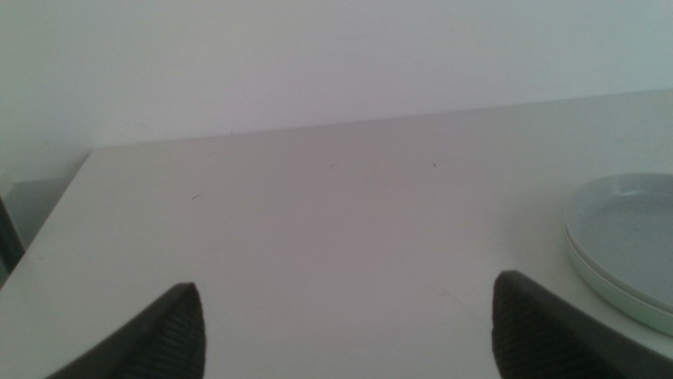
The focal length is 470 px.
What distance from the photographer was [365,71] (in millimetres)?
622

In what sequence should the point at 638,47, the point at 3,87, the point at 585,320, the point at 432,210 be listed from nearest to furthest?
the point at 585,320 → the point at 432,210 → the point at 3,87 → the point at 638,47

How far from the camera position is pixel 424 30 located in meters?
0.606

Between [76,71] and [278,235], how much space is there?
0.348 m

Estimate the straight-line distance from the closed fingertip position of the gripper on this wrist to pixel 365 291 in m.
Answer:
0.245

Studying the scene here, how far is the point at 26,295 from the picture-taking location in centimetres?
37.9

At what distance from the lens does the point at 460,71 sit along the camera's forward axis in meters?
0.641

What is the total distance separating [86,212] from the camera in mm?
486

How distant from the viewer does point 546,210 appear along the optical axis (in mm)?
448

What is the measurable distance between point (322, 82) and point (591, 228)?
0.365m

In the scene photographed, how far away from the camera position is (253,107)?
62.4 cm

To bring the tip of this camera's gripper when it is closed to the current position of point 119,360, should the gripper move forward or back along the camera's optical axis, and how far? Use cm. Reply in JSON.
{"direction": "back", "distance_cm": 3.8}

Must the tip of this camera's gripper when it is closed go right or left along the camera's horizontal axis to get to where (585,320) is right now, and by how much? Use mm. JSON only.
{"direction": "right", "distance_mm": 42}

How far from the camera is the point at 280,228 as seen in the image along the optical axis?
438 millimetres

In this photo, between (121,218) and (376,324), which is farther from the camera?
(121,218)

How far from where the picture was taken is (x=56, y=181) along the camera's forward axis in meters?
0.637

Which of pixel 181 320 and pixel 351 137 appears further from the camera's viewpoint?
pixel 351 137

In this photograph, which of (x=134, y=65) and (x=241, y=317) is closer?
(x=241, y=317)

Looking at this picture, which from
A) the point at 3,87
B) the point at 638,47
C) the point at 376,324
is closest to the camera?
the point at 376,324

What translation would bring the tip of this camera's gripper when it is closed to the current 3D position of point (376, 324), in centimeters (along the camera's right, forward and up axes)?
(2.1, 21.0, -6.3)

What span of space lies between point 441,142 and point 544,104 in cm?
20.2

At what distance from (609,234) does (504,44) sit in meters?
0.326

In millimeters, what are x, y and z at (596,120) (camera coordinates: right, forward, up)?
(335, 628, 94)

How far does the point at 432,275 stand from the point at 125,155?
0.429 meters

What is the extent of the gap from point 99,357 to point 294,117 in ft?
1.879

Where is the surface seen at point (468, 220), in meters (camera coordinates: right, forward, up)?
(0.116, 0.436, -0.026)

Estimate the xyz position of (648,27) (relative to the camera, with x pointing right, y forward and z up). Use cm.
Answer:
(41.3, 64.2, 22.1)
